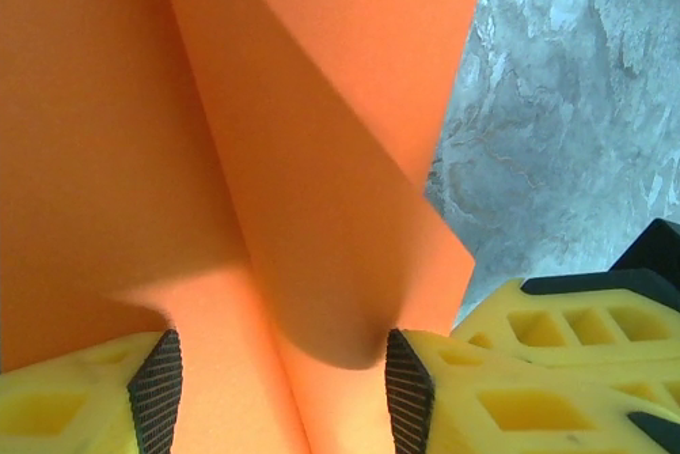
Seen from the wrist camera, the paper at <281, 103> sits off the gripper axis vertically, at 4.2 centimeters up.
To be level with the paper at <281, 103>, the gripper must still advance 1.3 centimeters.
